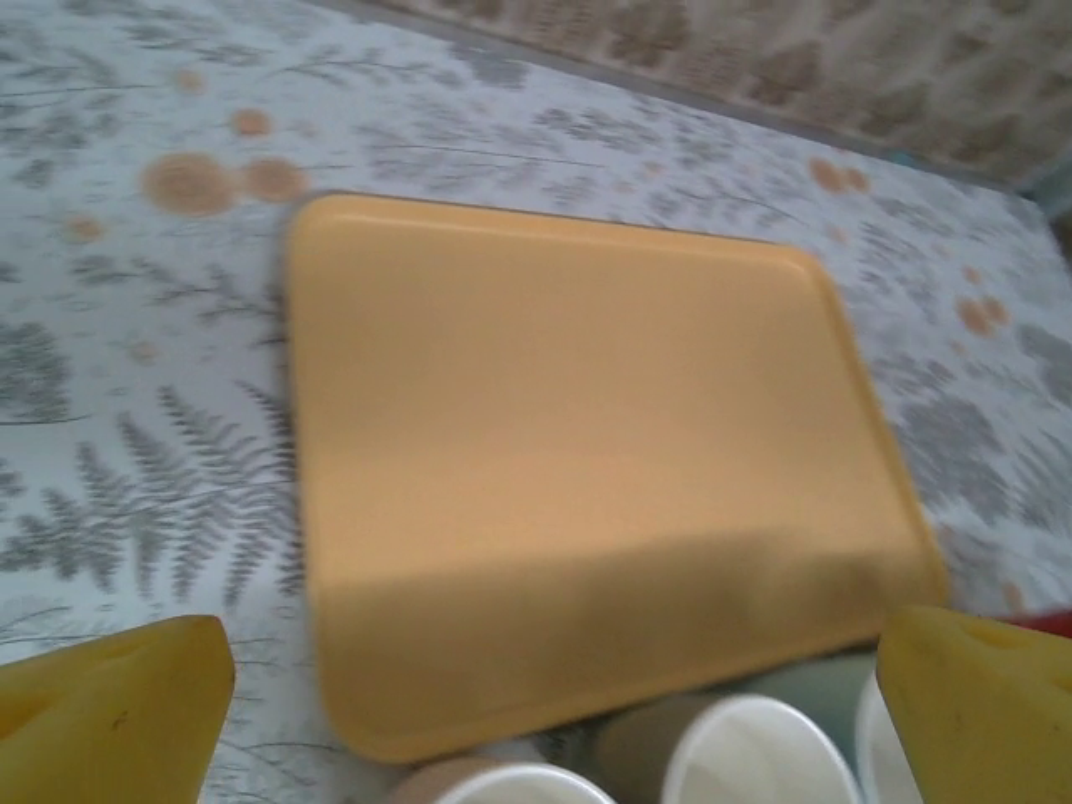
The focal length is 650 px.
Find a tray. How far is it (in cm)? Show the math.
Position in the image: (605, 481)
Endpoints: (524, 215), (649, 695)
Apparent size = sqrt((649 - 524)^2 + (695 - 215)^2) = 496 px
Real size ≈ 27.3 cm
Distance from the camera = focal length * real size / apparent size = 650 * 27.3 / 496 = 35.8 cm
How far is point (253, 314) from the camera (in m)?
0.309
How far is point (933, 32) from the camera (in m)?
0.547
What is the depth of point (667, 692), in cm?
31.4
